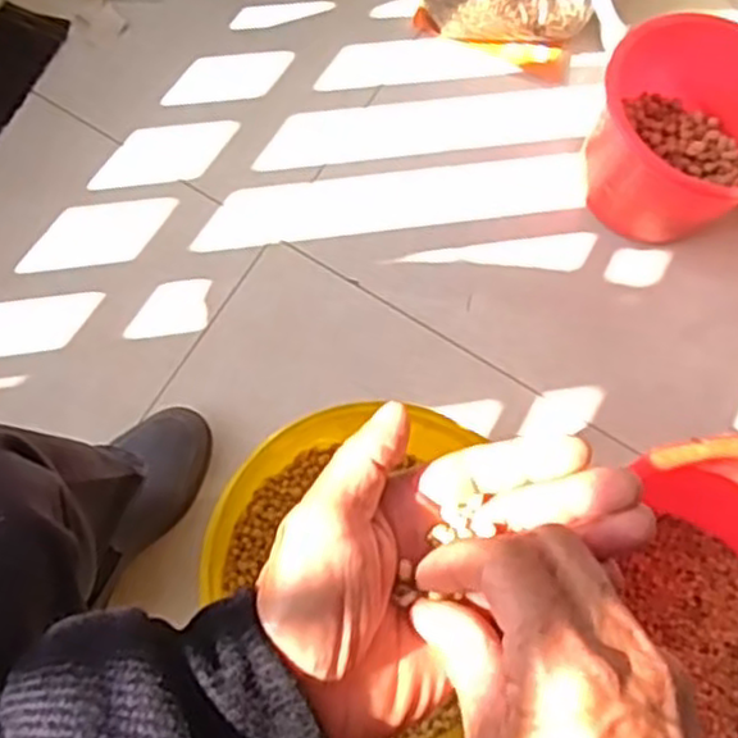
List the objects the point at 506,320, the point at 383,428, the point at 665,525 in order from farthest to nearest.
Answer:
the point at 506,320 > the point at 665,525 > the point at 383,428

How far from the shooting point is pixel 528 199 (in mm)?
1012

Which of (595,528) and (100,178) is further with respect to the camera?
(100,178)

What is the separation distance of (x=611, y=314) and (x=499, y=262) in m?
0.140

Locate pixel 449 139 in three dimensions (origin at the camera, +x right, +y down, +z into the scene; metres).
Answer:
(0.097, -0.282, 1.036)

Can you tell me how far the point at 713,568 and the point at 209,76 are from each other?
0.749 meters

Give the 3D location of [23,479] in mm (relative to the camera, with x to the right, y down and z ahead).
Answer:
(-146, 47, 357)

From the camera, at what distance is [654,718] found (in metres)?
0.276

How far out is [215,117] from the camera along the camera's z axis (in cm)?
98.1

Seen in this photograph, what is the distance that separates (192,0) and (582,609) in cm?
94.5

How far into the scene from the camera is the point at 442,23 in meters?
1.031

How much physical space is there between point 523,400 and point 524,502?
0.603 meters

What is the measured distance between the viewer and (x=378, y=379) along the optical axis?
0.923m

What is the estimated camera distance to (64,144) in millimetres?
935

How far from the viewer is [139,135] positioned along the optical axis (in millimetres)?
953

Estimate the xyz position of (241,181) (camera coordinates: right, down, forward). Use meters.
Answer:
(-0.148, -0.218, 0.968)

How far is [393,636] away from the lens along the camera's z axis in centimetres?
33.7

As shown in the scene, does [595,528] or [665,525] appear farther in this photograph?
[665,525]

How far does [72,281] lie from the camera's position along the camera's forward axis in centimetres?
90.5

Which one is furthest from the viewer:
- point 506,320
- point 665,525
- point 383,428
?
point 506,320

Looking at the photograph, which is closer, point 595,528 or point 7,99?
point 595,528

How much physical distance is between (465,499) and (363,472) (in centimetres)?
4.6

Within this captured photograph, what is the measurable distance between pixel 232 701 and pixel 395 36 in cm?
93.8
